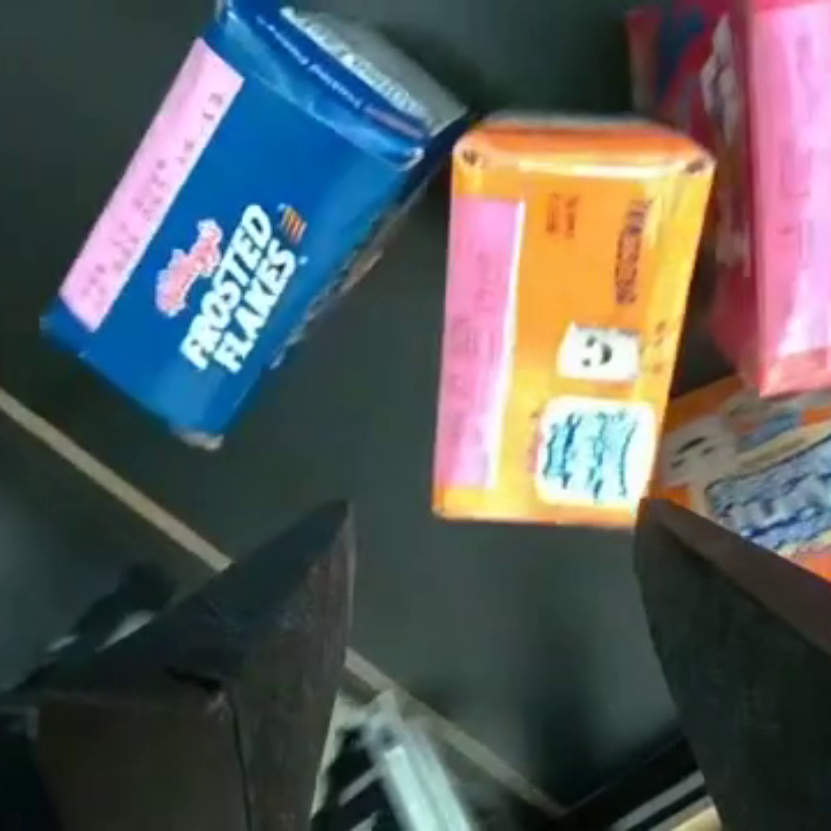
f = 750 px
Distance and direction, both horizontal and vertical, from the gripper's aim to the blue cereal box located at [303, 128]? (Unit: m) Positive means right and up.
[-0.034, 0.056]
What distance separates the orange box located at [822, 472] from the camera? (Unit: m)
0.189
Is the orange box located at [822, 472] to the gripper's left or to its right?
right
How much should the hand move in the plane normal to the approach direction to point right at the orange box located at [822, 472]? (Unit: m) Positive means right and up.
[0.086, -0.025]
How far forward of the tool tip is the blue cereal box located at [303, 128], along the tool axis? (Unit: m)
0.040
